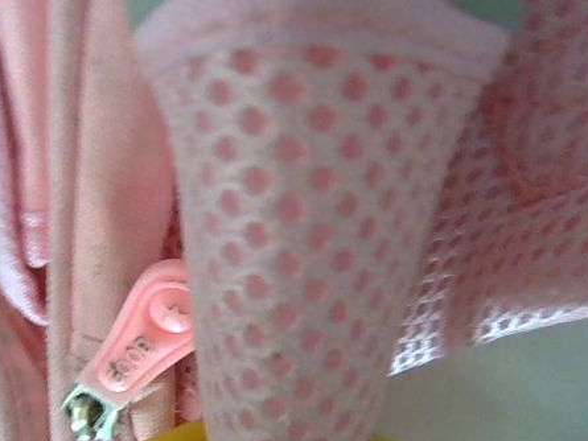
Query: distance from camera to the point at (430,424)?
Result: 0.105 metres
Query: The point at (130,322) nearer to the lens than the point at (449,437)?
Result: yep
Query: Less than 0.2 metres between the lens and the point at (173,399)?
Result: yep
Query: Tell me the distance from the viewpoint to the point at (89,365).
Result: 0.075 metres
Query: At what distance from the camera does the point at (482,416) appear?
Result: 0.099 metres
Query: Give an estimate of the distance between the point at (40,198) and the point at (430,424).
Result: 0.086 metres
